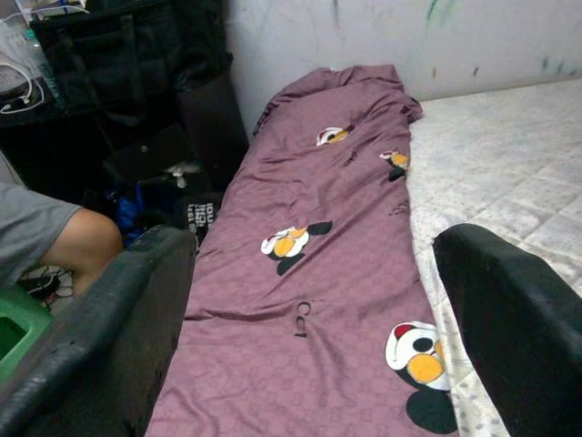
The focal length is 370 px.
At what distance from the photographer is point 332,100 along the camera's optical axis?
3.560 feet

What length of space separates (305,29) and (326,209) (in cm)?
70.7

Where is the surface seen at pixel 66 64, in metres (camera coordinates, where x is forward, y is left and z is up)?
(0.949, 0.579, 0.389)

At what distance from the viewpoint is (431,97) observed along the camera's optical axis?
3.863ft

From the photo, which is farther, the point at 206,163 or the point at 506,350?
the point at 206,163

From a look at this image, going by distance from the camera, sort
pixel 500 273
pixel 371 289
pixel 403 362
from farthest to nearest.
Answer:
pixel 371 289 > pixel 403 362 > pixel 500 273

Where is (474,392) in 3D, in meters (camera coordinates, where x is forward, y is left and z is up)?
(0.407, -0.201, -0.195)

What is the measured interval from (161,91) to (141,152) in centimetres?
22.1

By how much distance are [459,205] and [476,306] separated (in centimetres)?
66.3

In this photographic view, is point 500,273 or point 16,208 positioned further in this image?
point 16,208

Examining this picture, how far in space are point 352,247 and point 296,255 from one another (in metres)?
0.097

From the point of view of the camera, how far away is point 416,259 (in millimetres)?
597

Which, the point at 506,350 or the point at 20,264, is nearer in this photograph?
the point at 506,350

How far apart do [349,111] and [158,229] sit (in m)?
1.012

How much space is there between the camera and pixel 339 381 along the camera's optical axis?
0.430m

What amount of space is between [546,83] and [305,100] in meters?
0.704

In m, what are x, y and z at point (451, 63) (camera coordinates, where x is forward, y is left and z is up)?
(1.114, -0.481, 0.459)

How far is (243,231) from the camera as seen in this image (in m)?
0.743

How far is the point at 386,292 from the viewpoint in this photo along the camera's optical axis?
0.521 meters

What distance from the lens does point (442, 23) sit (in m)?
1.061

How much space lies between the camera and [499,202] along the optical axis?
66.9 cm

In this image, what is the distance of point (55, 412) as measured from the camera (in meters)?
0.050

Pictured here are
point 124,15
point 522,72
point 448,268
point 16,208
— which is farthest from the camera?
point 522,72
